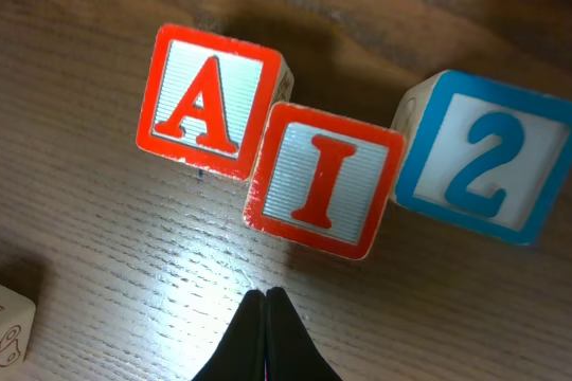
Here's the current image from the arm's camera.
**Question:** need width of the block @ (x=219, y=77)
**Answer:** 2.9 cm

